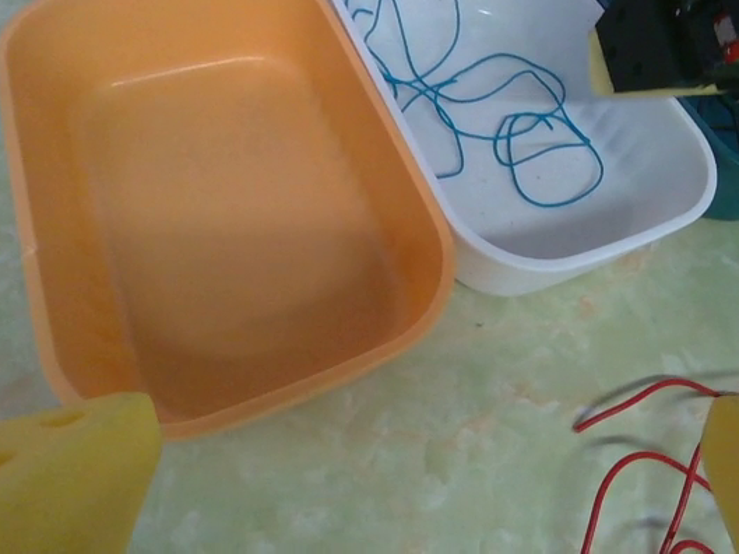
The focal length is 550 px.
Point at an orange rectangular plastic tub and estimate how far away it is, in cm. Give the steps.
Location: (32, 162)
Edges: (20, 232), (412, 160)
Apparent size = sqrt((412 - 20)**2 + (232 - 160)**2) = 399 px
Physical size ~ 16.2 cm
Depth = focal length * physical size / apparent size = 550 * 16.2 / 399 = 22.3 cm
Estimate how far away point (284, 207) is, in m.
0.307
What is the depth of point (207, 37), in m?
0.333
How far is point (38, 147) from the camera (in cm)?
24.9
